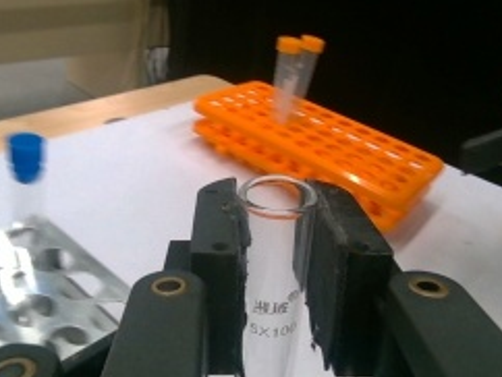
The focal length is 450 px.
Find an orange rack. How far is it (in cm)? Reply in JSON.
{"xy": [322, 148], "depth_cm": 43.1}
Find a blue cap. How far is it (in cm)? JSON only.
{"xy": [28, 143], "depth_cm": 20.0}
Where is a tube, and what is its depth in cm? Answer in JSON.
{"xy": [276, 197], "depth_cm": 10.0}
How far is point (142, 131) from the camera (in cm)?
50.6
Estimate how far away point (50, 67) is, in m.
2.186
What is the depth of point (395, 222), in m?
0.395
